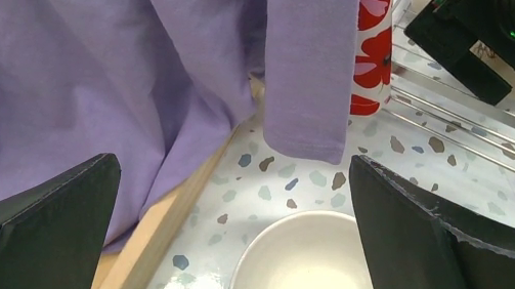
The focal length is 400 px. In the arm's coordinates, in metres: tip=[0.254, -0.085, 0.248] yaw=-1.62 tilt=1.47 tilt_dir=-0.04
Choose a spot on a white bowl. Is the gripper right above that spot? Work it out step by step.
White bowl: at (300, 288)
Spot straight below the gripper: (256, 260)
Error right in the image ≈ 0.030 m
Error up in the image ≈ -0.010 m
Image right, in the arm's axes = (cos(yaw), sin(yaw)) = (cos(-1.62), sin(-1.62)) = (-0.049, -0.999)
Image up, in the arm's axes = (-sin(yaw), cos(yaw)) = (0.999, -0.049)
Move = error right · image right + error up · image up = 0.030 · (-0.049, -0.999) + (-0.010) · (0.999, -0.049) = (-0.011, -0.029) m
Goal = tip + move = (0.254, -0.085) + (-0.011, -0.029) = (0.243, -0.114) m
Length of the move = √((-0.011)² + (-0.029)²) = 0.031 m
Lined up (within 0.02 m)? 0.031 ≥ 0.02, so no
